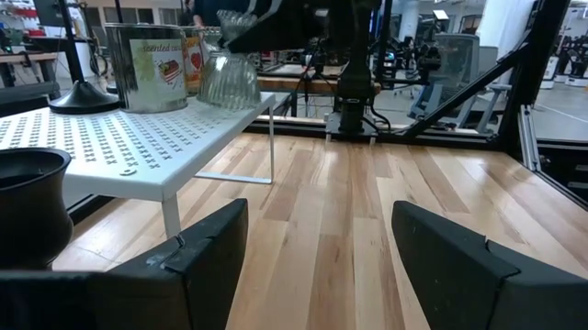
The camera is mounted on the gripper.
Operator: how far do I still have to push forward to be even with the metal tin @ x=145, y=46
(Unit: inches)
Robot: Roughly 9.8 inches.
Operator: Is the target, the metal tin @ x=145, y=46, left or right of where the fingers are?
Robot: Left.
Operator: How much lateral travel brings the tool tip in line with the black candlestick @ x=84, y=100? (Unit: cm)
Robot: Left: 26.1 centimetres.
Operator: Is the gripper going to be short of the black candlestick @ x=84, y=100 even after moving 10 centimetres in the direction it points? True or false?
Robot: True.
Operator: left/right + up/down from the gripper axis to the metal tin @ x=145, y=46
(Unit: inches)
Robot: Left: 6.9 inches, up: 2.8 inches.
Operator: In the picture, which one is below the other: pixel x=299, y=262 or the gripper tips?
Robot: Pixel x=299, y=262.
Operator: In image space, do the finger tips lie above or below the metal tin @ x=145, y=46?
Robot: Below.
